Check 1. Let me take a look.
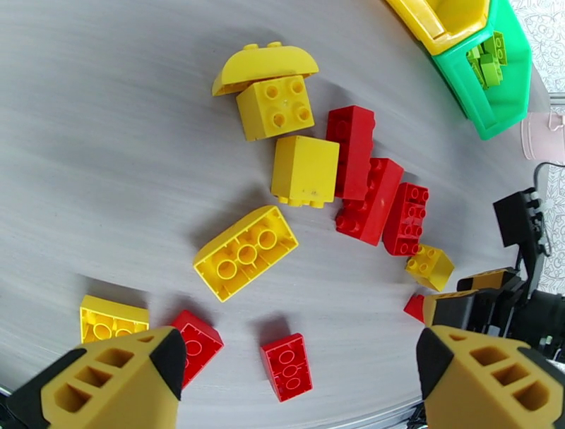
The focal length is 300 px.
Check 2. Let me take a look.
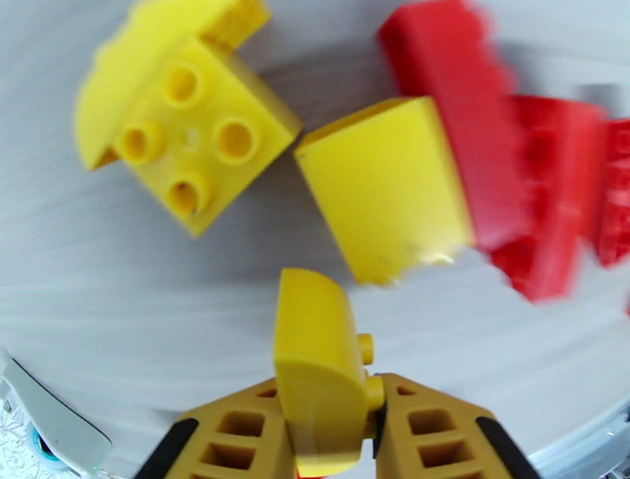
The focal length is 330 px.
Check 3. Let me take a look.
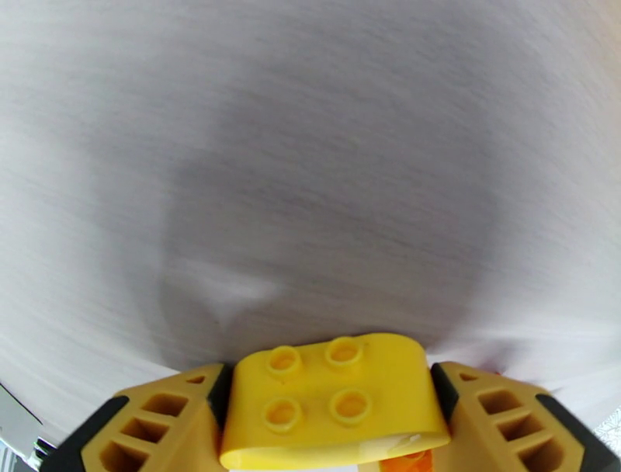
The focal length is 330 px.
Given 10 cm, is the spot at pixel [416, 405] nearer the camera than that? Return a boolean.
True
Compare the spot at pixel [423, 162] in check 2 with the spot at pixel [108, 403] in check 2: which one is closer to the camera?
The spot at pixel [423, 162] in check 2 sits closer.
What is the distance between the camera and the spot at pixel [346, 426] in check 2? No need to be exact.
7 cm or so.
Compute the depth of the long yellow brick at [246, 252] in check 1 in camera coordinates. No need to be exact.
Its depth is about 19 cm.
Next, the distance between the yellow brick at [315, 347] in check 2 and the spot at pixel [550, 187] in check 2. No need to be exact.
Approximately 7 cm.
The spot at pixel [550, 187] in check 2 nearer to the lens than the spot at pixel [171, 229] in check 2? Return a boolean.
True
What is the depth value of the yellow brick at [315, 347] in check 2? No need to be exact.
Maybe 6 cm.
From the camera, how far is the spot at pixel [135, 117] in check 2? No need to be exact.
That's 6 cm.
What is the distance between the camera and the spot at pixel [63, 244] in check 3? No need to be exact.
The depth is 6 cm.
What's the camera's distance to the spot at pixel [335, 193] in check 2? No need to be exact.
Its depth is about 7 cm.
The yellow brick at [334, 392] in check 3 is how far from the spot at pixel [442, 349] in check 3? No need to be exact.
Close to 4 cm.
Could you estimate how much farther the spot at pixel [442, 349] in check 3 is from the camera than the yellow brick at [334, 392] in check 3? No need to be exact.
Depth difference is 2 cm.
